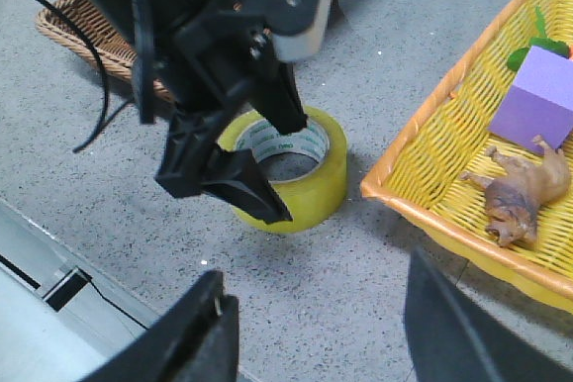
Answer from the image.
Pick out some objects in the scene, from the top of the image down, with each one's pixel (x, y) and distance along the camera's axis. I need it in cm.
- yellow tape roll: [310, 198]; 38.1 cm
- brown animal toy: [513, 201]; 36.1 cm

